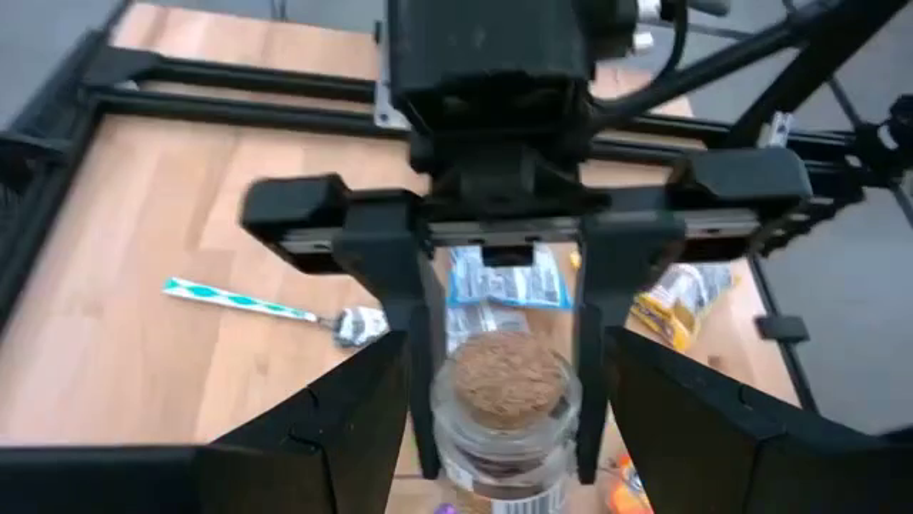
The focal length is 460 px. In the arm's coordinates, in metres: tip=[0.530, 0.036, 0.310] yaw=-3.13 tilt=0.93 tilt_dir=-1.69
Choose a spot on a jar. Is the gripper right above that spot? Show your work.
Jar: pixel (502, 400)
Going straight down, the gripper lands at: (494, 355)
Gap right in the image ~ 0.001 m
Gap up in the image ~ -0.012 m
Image right, in the arm's axes = (cos(yaw), sin(yaw)) = (cos(-3.13), sin(-3.13)) = (-1.000, -0.012)
Image up, in the arm's axes = (-sin(yaw), cos(yaw)) = (0.012, -1.000)
Move = gap right * image right + gap up * image up = 0.001 * (-1.000, -0.012) + (-0.012) * (0.012, -1.000) = (-0.001, 0.012) m
New position = tip + move = (0.530, 0.036) + (-0.001, 0.012) = (0.529, 0.048) m
Length of the move = sqrt((-0.001)**2 + 0.012**2) = 0.012 m
Lined up (within 0.02 m)? 0.012 < 0.02, so yes
